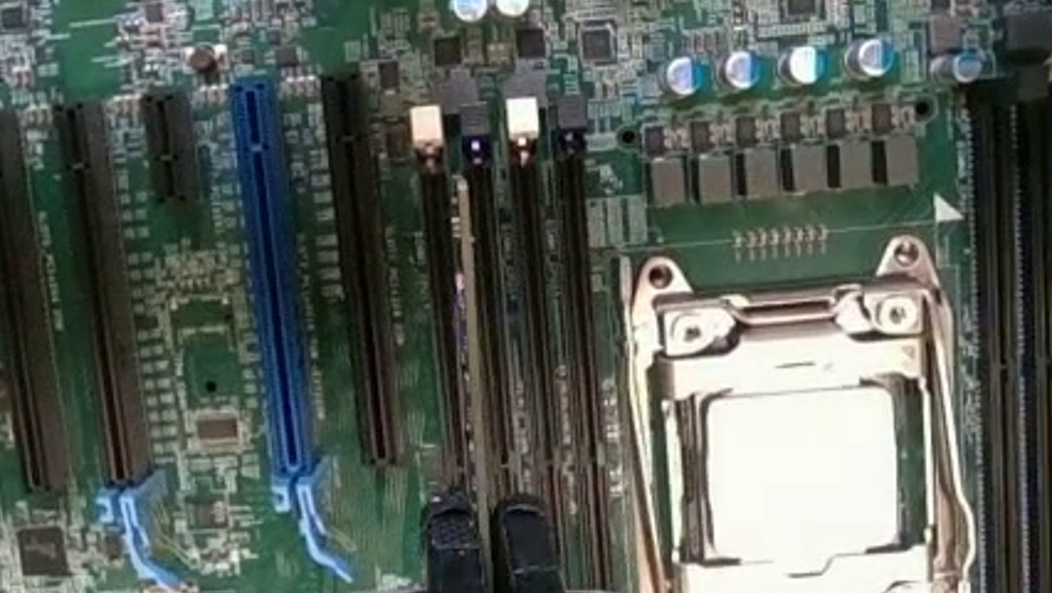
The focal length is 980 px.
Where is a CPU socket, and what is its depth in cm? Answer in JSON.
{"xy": [793, 408], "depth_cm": 21.9}
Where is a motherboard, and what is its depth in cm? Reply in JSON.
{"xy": [240, 223], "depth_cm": 22.7}
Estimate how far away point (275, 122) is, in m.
0.218
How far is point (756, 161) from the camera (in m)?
0.214
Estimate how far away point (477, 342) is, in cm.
22.3
